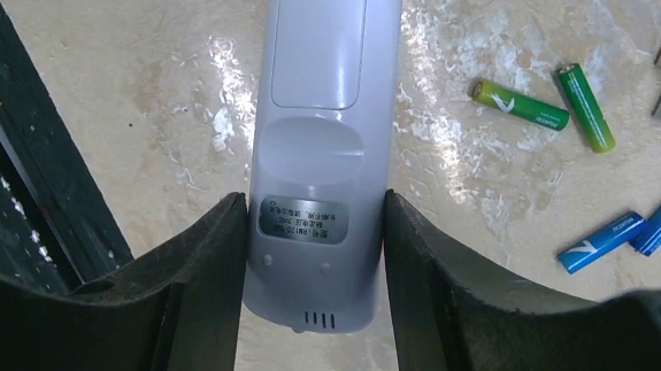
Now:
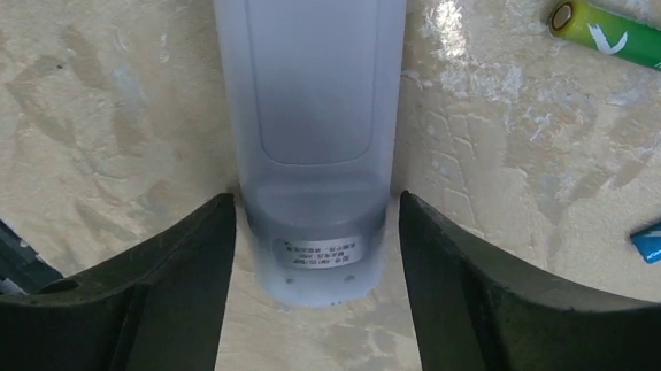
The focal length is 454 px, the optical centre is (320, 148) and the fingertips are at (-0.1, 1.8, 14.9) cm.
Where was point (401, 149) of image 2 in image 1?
[390, 175]
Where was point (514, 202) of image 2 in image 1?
[468, 221]
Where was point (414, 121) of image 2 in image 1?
[397, 155]
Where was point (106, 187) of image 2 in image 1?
[192, 196]
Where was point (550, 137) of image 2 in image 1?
[485, 171]
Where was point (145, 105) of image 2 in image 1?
[231, 137]
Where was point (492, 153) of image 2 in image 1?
[449, 181]
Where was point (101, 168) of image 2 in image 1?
[193, 180]
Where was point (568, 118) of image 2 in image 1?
[495, 158]
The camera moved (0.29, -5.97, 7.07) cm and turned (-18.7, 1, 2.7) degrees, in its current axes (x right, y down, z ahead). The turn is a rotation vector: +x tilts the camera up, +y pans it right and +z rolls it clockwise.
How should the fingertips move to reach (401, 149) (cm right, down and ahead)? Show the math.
Match in image 1: (390, 175)
Lens distortion: small
With the camera's turn undone = (390, 175) rotated by (18.7, -1, -2.7) degrees = (382, 21)
Disparity in y = 21 - 149 = -128 px
Pixels from centre = 21 - 148 = -127 px
Depth = (focal length × move down - pixels from centre × move ahead) / disparity = (454 × (-5.97) - (-127) × 7.07) / (-128) = (-2710.38 - (-897.89)) / (-128) = -1812.49 / (-128) = 14.2 cm
Right of the camera = (x - centre x) × depth / focal length = (401 - 320) × 14.2 / 454 = 2.5 cm
Down from the camera = (y - centre y) × depth / focal length = (149 - 148) × 14.2 / 454 = 0.0 cm
Offset = (right, down, depth) - fingertips = (2.5, 0.0, 14.2) - (-0.1, 1.8, 14.9) = (2.6, -1.8, -0.7) cm
Between the fingers? maybe
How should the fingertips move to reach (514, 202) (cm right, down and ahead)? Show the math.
Match in image 1: (468, 221)
Lens distortion: small
With the camera's turn undone = (468, 221) rotated by (18.7, -1, -2.7) degrees = (459, 65)
Disparity in y = 65 - 202 = -137 px
Pixels from centre = 65 - 148 = -83 px
Depth = (focal length × move down - pixels from centre × move ahead) / disparity = (454 × (-5.97) - (-83) × 7.07) / (-137) = (-2710.38 - (-586.81)) / (-137) = -2123.57 / (-137) = 15.5 cm
Right of the camera = (x - centre x) × depth / focal length = (514 - 320) × 15.5 / 454 = 6.6 cm
Down from the camera = (y - centre y) × depth / focal length = (202 - 148) × 15.5 / 454 = 1.8 cm
Offset = (right, down, depth) - fingertips = (6.6, 1.8, 15.5) - (-0.1, 1.8, 14.9) = (6.7, 0.0, 0.6) cm
Between the fingers? no
